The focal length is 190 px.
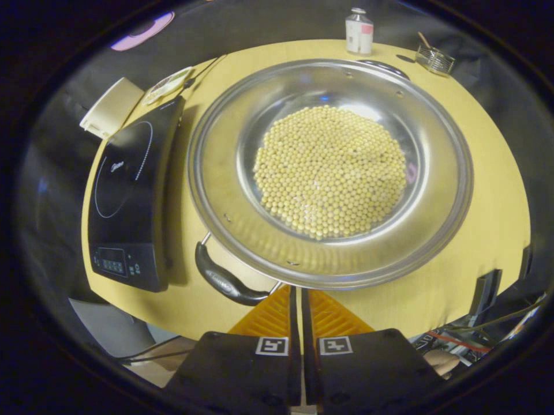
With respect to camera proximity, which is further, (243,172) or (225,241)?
(243,172)

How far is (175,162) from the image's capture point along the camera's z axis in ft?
0.89

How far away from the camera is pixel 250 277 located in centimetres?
20.8

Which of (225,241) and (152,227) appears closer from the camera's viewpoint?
(225,241)

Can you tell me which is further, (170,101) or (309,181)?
(170,101)

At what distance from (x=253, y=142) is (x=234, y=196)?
0.09 m

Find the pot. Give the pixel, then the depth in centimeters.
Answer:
(330, 173), 19.6 centimeters

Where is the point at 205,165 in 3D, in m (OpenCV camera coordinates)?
(-0.075, -0.050, 0.181)

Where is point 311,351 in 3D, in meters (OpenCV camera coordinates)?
(0.013, 0.074, 0.058)

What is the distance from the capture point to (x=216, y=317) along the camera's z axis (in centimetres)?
20.1

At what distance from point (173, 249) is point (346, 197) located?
0.24m

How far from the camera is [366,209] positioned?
0.595 ft

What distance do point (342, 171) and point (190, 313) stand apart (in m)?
0.30

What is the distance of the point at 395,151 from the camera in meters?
0.18

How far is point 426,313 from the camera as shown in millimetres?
137

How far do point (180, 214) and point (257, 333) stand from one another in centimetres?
22.1

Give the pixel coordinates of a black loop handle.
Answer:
[224, 279]

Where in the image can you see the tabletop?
(475, 242)

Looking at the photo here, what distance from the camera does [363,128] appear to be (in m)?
0.20

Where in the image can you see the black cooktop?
(128, 190)

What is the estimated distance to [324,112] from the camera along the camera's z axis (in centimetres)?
20.8
